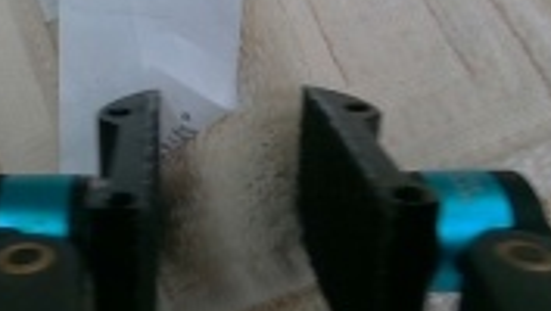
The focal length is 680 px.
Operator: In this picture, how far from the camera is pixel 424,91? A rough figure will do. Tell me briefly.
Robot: In this image, the depth of pixel 424,91 is roughly 136 millimetres.
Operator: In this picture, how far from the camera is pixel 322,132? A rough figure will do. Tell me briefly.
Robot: In this image, the depth of pixel 322,132 is roughly 95 millimetres.
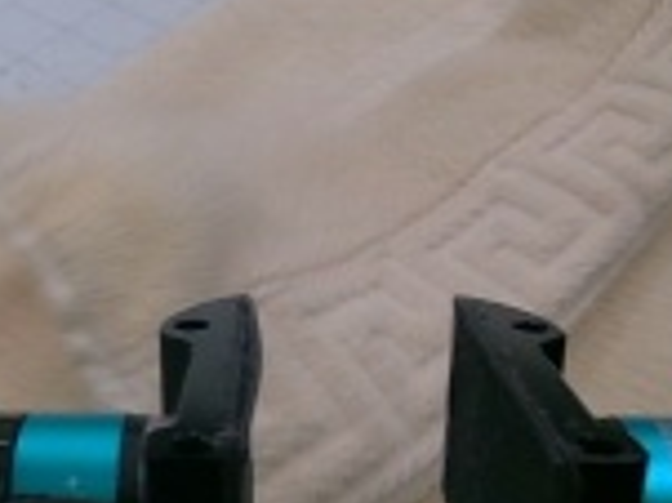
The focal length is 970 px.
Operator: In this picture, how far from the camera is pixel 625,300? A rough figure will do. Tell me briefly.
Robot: In this image, the depth of pixel 625,300 is roughly 230 millimetres.
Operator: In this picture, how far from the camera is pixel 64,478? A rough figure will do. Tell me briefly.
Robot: In this image, the depth of pixel 64,478 is roughly 78 millimetres.
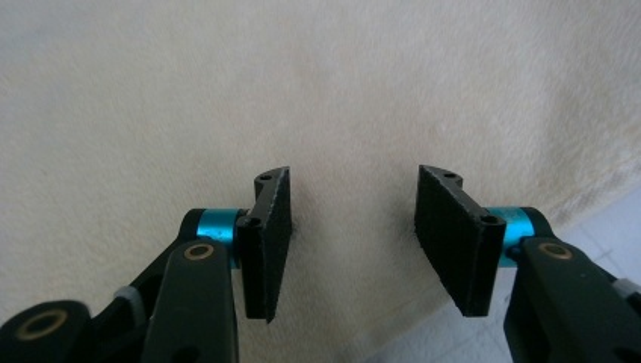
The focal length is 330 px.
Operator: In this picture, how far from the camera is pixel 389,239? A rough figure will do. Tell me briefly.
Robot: In this image, the depth of pixel 389,239 is roughly 108 millimetres.
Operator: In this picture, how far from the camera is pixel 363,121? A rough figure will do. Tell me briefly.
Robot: In this image, the depth of pixel 363,121 is roughly 131 millimetres.
